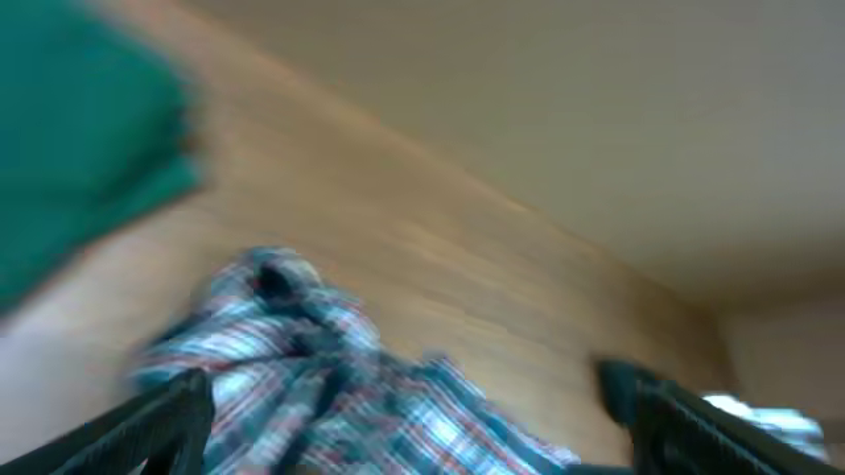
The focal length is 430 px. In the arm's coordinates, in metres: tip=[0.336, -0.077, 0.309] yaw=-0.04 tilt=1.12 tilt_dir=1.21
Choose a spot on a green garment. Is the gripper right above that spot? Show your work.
Green garment: at (95, 165)
Where the gripper would land: (184, 471)
Offset right in the picture ≈ -0.131 m
Offset up in the picture ≈ 0.205 m
Picture right, in the arm's axes = (cos(yaw), sin(yaw)) = (cos(-0.04), sin(-0.04)) = (0.999, -0.040)
Picture up, in the arm's axes = (-sin(yaw), cos(yaw)) = (0.040, 0.999)
Move = offset right * picture right + offset up * picture up = -0.131 * (0.999, -0.040) + 0.205 * (0.040, 0.999) = (-0.123, 0.210) m
New position = tip + move = (0.336, -0.077) + (-0.123, 0.210) = (0.213, 0.133) m
Distance to move = sqrt((-0.123)^2 + 0.210^2) = 0.243 m
Lined up (within 0.02 m)? 0.243 >= 0.02, so no
